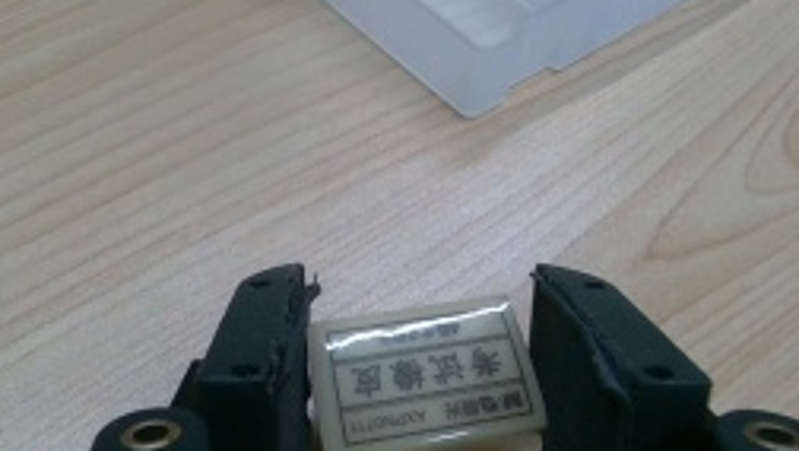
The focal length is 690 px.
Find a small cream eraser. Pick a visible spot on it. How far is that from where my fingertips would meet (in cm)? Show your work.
Where the fingertips would meet: pixel (410, 329), depth: about 11.4 cm
Small cream eraser: pixel (423, 382), depth: about 8.9 cm
Ahead = object depth - fingertip depth = 8.9 - 11.4 = -2.5 cm
Right of the fingertips: about 0.0 cm
Down from the fingertips: about 0.5 cm
Total distance = sqrt(ahead^2 + right^2 + down^2) = sqrt((-2.5)^2 + 0.0^2 + 0.5^2) = 2.5 cm
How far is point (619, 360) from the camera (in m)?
0.075
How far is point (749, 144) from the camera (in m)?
0.155
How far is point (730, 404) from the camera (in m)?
0.121
